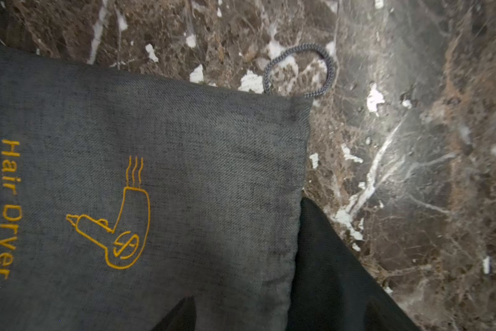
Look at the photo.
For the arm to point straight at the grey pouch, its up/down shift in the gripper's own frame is 3.2 centimeters up.
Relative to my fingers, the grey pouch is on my left.
